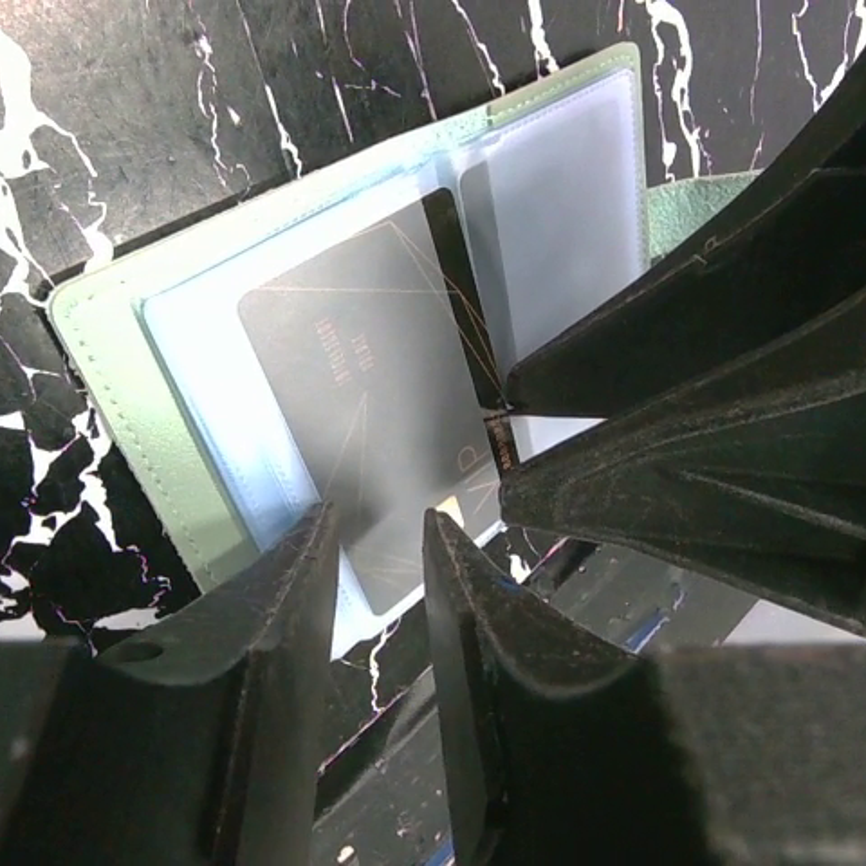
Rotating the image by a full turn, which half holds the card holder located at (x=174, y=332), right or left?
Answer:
left
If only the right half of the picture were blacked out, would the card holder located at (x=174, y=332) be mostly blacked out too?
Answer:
no
